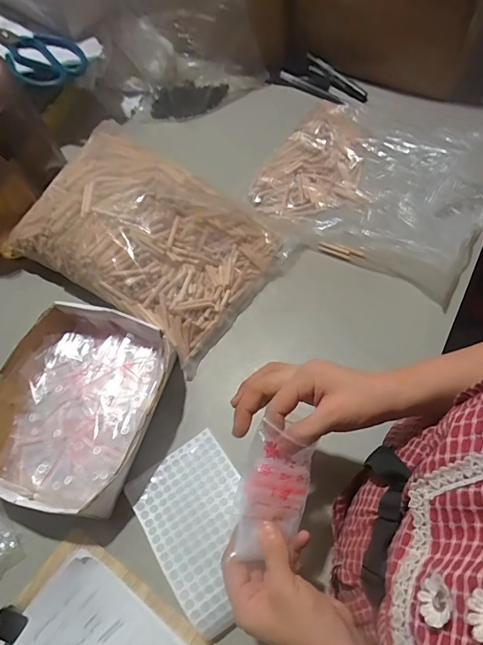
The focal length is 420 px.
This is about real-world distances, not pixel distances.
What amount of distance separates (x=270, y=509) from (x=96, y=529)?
0.796 feet

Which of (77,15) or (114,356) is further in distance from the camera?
(77,15)

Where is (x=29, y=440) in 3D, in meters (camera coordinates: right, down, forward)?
(-0.258, 0.151, 0.528)

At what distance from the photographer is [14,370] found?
21.85 inches

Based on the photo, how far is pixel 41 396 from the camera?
0.550 m

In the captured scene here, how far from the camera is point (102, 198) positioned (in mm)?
610

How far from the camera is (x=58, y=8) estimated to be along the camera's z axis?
79.9 cm

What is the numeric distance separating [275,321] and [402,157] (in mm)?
324

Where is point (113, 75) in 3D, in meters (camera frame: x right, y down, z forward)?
(-0.222, -0.430, 0.878)

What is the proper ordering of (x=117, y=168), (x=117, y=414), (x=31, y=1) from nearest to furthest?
(x=117, y=414)
(x=117, y=168)
(x=31, y=1)

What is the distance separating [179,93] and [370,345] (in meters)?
0.578

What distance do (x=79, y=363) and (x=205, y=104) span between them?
21.47 inches

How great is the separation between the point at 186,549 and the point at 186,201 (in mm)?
454

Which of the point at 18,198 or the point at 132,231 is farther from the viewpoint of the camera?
the point at 18,198

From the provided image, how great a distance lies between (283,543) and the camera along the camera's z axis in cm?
33.8

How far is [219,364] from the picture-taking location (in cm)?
57.6

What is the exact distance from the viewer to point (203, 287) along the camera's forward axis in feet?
1.946

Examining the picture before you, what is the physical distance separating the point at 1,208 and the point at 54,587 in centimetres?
53.1

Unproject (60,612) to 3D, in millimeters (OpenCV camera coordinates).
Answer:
(-197, 318, 429)

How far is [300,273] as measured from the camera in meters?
0.637

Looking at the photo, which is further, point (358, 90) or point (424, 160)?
point (358, 90)

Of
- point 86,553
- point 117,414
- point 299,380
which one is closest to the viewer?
point 299,380

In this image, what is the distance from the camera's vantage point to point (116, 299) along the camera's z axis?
58.6cm
